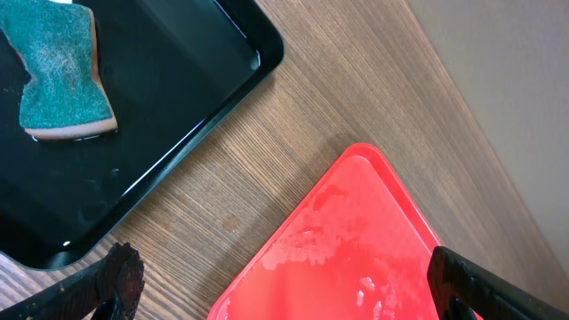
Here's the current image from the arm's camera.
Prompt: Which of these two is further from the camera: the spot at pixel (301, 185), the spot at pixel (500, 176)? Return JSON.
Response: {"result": "spot at pixel (500, 176)"}

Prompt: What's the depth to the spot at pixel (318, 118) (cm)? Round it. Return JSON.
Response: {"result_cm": 35}

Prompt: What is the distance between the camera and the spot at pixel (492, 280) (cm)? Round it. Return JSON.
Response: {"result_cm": 7}

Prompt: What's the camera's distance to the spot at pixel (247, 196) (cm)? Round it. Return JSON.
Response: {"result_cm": 30}

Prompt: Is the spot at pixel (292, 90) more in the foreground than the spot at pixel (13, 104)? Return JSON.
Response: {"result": false}

